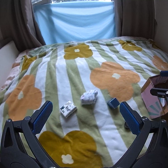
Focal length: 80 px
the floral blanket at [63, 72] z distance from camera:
45.8 cm.
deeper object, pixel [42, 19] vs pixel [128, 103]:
Pixel [42, 19].
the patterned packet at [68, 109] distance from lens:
30.5 cm.
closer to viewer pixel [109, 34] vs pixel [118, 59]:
Pixel [118, 59].
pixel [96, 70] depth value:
46.2 cm.
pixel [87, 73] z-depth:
45.5 cm.
